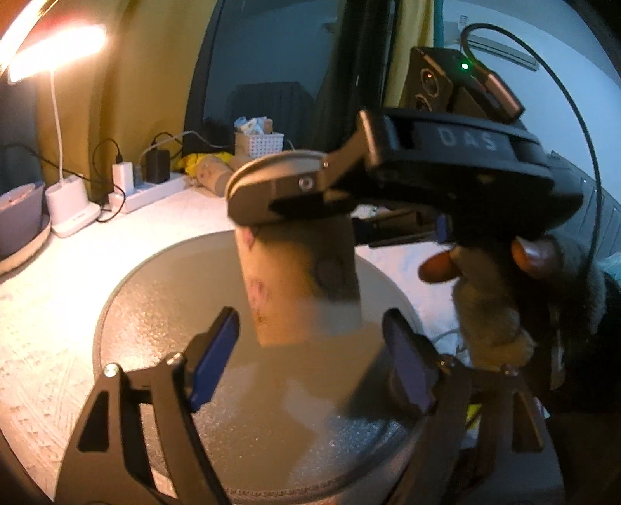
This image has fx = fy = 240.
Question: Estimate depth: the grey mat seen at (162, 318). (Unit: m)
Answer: 0.173

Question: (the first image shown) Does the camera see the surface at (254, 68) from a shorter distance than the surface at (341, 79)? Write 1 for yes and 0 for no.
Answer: 1

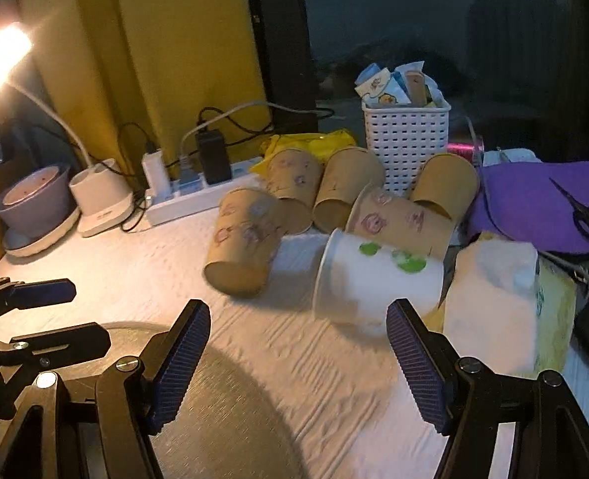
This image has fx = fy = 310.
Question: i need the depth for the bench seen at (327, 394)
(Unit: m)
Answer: 0.187

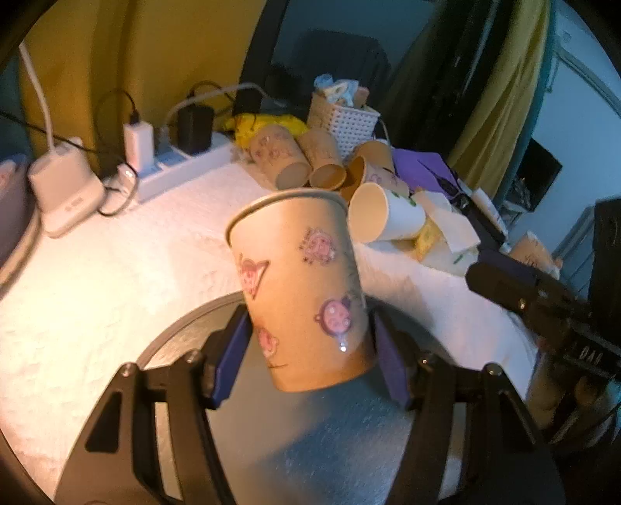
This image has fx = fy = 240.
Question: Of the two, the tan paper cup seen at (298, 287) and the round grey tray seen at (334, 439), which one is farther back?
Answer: round grey tray

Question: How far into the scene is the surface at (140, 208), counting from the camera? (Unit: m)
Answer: 0.227

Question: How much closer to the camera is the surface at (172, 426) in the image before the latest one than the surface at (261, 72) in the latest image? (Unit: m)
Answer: 0.121

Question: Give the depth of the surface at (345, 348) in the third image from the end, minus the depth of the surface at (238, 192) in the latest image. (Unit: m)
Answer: -0.109

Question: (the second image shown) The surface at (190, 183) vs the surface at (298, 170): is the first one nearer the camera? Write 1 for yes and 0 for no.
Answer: 0

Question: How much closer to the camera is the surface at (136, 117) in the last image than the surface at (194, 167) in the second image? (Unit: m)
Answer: 0.215

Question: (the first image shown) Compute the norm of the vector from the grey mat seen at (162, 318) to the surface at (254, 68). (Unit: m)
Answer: 0.638

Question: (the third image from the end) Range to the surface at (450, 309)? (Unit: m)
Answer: 0.255

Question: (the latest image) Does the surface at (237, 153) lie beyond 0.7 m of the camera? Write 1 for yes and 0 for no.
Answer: 0

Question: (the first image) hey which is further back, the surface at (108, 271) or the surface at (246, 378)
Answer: surface at (108, 271)

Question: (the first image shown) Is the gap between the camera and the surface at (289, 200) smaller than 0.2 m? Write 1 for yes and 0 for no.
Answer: 1

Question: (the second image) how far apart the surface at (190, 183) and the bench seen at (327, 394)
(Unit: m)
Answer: 0.330

